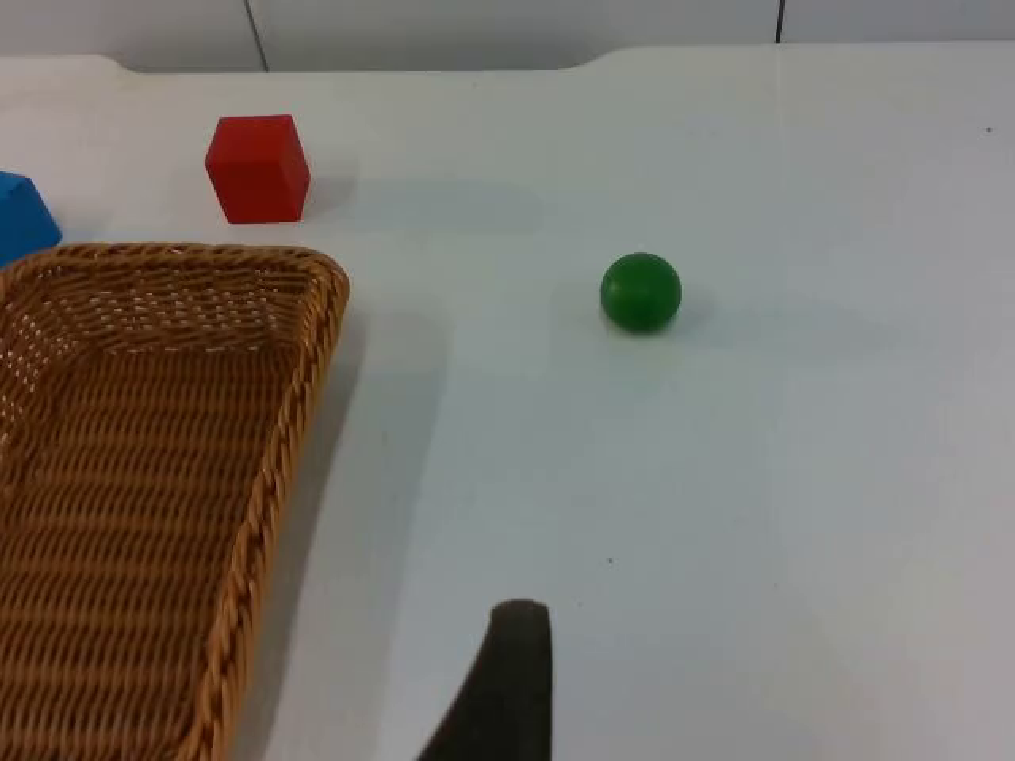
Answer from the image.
Q: How much jaw opening does the green ball require? Report lengths in metres.
A: I'd estimate 0.04 m.
Q: I need to know which is nearer the camera, the green ball or the red cube.
A: The green ball is closer to the camera.
Q: The basket is how far from the camera? Report lengths in metres.
A: 0.46 m, roughly.
